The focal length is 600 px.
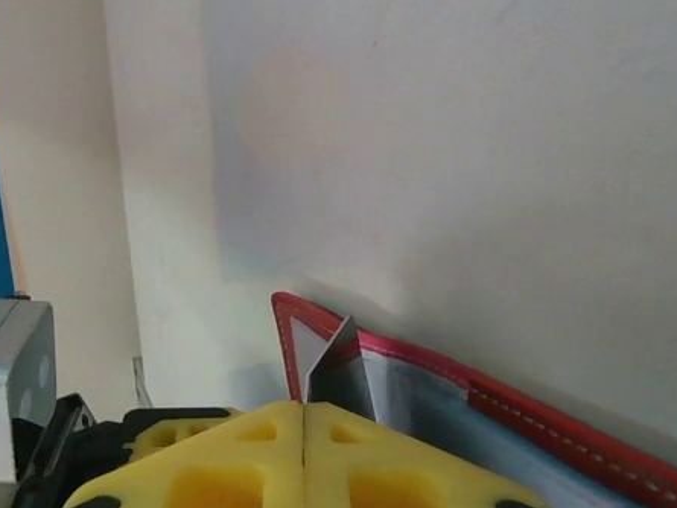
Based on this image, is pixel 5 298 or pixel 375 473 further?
pixel 5 298

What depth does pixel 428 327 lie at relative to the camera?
141 millimetres

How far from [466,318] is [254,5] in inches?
5.64

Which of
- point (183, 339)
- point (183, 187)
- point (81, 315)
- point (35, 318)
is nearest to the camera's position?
point (35, 318)

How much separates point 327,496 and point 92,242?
702 millimetres

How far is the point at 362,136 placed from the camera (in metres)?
0.155

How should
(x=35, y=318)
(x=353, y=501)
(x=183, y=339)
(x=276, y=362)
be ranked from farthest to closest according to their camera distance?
(x=183, y=339) > (x=276, y=362) > (x=35, y=318) > (x=353, y=501)

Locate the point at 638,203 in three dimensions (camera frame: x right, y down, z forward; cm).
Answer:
(4.3, -0.7, 8.8)

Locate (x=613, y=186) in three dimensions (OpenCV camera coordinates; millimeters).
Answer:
(41, -10, 91)

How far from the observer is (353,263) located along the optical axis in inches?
6.70

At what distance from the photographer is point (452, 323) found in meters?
0.132

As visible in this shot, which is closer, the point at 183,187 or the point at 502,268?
the point at 502,268

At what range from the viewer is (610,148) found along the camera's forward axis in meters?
0.090

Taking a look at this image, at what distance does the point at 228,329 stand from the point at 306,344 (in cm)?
12.3

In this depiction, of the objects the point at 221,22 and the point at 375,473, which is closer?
the point at 375,473

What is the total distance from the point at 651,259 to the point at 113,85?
0.627 metres

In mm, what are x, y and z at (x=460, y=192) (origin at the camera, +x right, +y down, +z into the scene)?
(25, -13, 123)

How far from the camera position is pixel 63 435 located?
0.734ft

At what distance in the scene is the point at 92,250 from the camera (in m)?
0.703

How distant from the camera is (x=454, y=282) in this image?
130 mm

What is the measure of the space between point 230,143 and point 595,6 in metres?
0.192

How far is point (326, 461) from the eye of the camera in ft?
0.241

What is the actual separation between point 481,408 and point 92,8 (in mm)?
686
